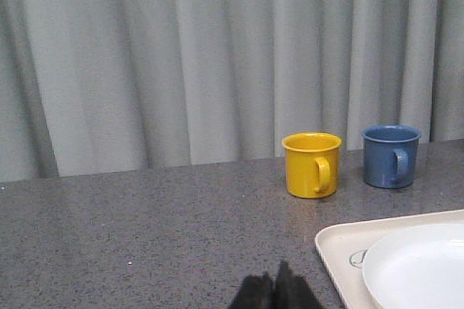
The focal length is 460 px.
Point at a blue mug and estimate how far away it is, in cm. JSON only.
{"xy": [390, 145], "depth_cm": 58.1}
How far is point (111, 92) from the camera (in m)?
0.669
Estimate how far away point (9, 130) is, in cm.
66.8
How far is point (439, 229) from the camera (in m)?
0.466
